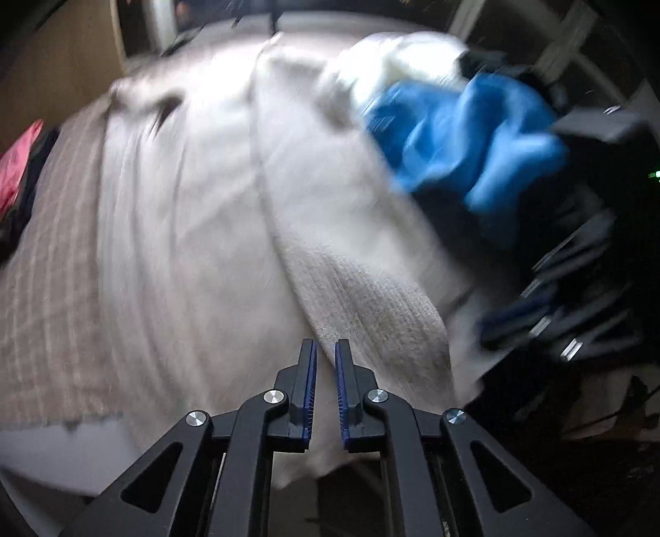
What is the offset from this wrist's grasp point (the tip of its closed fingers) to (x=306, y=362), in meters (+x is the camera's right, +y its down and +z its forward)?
(-0.008, 0.001, -0.026)

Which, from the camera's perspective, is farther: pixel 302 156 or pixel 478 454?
pixel 302 156

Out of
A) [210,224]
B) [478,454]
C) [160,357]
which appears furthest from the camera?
[210,224]

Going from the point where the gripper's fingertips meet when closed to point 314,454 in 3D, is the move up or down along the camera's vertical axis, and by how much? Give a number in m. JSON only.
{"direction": "down", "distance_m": 0.084}

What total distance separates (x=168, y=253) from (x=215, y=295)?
5.8 cm

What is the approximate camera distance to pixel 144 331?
156 millimetres

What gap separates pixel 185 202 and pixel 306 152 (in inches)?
4.71

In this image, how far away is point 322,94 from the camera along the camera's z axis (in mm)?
241

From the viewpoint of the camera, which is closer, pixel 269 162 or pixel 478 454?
pixel 478 454

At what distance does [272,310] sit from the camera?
172mm

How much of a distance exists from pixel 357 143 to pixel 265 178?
9.2 cm

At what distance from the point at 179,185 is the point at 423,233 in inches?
8.71

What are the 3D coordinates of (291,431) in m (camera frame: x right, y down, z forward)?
(-0.011, 0.049, 0.070)

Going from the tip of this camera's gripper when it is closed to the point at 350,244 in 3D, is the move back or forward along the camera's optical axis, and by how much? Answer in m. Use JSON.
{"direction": "forward", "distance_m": 0.049}

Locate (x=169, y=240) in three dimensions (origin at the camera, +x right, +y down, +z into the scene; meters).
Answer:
(-0.131, -0.032, 0.181)

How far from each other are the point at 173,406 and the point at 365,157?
0.847ft

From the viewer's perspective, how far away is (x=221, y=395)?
0.150m

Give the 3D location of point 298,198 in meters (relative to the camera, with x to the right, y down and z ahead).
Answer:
(-0.022, -0.065, 0.198)

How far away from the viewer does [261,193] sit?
201 mm

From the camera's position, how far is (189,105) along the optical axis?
23.7 cm

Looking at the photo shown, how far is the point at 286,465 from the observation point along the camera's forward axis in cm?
13.7

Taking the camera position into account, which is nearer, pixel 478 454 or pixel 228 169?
pixel 478 454

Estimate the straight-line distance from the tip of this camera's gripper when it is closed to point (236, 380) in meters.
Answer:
0.073

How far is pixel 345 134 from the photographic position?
21.8cm

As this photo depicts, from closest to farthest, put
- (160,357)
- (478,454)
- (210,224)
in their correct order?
1. (478,454)
2. (160,357)
3. (210,224)

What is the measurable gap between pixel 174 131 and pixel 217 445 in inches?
12.16

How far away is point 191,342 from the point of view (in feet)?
0.525
